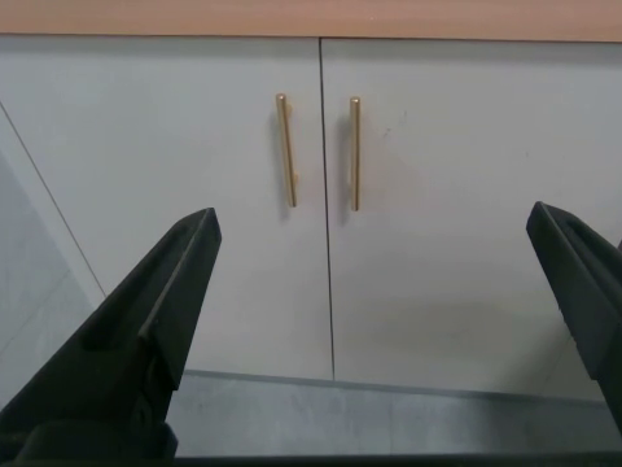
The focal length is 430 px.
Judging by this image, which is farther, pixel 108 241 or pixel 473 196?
pixel 108 241

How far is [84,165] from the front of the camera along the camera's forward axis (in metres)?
0.574

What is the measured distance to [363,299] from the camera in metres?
0.660

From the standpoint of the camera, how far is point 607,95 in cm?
40.8

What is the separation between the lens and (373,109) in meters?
0.459

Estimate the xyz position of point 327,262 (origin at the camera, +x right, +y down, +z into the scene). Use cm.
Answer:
(2.4, 4.4, 62.0)

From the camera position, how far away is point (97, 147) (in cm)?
55.2

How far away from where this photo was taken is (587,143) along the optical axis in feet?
1.459

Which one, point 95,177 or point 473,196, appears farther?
point 95,177

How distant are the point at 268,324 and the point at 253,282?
106mm

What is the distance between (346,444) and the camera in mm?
829

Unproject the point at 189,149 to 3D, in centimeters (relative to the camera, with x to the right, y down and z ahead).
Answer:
(-15.0, -10.4, 53.1)

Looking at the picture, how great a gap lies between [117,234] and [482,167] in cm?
52.8

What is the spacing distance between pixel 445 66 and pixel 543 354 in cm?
54.0

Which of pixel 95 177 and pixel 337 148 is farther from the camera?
pixel 95 177

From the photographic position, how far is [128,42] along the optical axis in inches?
17.95

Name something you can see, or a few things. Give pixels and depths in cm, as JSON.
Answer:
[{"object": "cabinet doors", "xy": [319, 260], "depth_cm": 61.9}]

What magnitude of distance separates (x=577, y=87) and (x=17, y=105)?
0.648 meters
